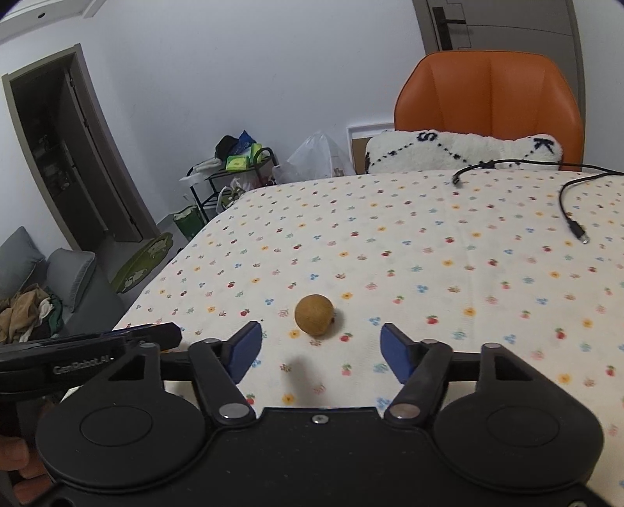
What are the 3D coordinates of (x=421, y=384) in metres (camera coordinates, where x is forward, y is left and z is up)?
(0.068, -0.026, -0.033)

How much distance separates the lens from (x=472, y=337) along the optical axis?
0.155 meters

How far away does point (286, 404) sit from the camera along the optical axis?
0.506ft

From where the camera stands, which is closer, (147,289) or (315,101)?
(147,289)

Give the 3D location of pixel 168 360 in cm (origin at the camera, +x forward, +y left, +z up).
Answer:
(8.0, 4.9, -3.3)

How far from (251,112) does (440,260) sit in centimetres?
174.5

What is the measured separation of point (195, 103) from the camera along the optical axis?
166.4 centimetres

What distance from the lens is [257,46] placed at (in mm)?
1316

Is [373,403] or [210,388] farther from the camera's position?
[373,403]

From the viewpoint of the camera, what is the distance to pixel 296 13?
113.6cm

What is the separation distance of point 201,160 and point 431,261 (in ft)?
6.997

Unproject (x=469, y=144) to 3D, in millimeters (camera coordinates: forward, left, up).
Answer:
(544, -326, 248)

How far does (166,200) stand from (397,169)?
2.394 m

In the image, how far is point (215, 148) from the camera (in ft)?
5.664

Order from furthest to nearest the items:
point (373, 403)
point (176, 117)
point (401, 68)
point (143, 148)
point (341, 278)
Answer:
1. point (143, 148)
2. point (176, 117)
3. point (401, 68)
4. point (341, 278)
5. point (373, 403)

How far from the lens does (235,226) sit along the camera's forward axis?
0.357 m

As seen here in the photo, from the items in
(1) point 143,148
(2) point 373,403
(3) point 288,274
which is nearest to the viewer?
(2) point 373,403

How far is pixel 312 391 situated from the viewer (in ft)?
0.516

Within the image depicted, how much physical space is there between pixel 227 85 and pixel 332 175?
935 mm

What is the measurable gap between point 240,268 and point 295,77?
59.38 inches

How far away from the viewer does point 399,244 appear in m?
0.244

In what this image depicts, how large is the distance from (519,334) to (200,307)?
0.826 ft

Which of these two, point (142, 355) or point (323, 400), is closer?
point (142, 355)
